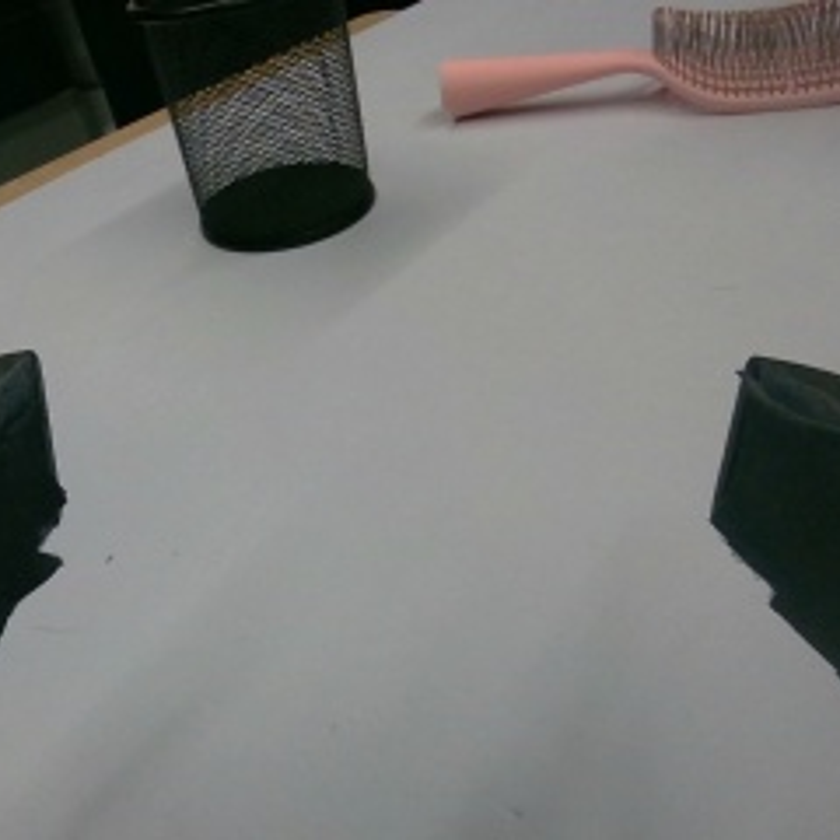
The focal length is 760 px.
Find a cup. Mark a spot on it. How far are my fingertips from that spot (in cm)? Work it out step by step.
Where the fingertips would meet: at (404, 463), depth ≈ 11.2 cm
Cup: at (271, 120), depth ≈ 30.3 cm
Ahead = object depth - fingertip depth = 30.3 - 11.2 = 19.1 cm
Right of the fingertips ≈ -3.5 cm
Down from the fingertips ≈ -12.6 cm
Total distance = √(ahead² + right² + down²) = √(19.1² + (-3.5)² + (-12.6)²) = 23.1 cm
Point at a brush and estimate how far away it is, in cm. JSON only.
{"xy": [729, 47], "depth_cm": 36.1}
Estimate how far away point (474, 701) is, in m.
0.15
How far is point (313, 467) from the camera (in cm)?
21.4
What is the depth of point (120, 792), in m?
0.15
